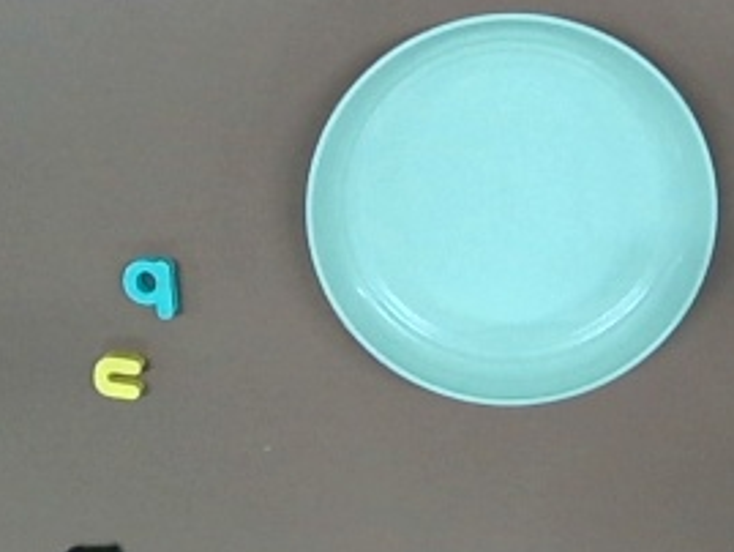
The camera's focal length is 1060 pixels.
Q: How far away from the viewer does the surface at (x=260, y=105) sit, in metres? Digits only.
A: 0.525
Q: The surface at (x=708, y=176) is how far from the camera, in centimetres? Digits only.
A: 48.3
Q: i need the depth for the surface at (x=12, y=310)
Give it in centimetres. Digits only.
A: 58.2
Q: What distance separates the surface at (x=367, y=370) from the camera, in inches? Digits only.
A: 22.4
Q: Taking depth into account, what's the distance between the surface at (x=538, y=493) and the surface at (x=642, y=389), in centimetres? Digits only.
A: 8.3
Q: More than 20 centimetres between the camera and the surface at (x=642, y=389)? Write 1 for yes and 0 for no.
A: 1
